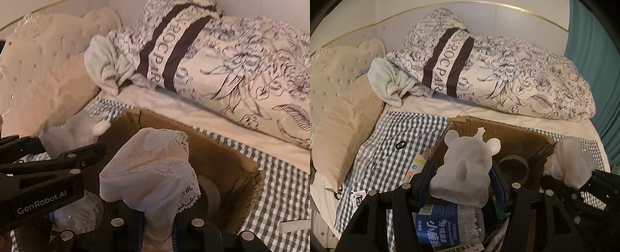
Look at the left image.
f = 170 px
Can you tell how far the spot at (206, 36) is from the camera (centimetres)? 38.8
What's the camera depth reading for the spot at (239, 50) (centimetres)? 35.5
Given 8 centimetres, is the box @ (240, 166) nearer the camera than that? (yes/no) no
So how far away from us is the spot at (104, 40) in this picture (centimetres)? 62.9
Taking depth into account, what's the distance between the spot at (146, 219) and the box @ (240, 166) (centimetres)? 13.9
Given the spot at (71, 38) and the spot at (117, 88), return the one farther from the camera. spot at (71, 38)
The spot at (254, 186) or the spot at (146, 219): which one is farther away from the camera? spot at (254, 186)
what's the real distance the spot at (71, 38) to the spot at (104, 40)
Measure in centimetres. 72.2
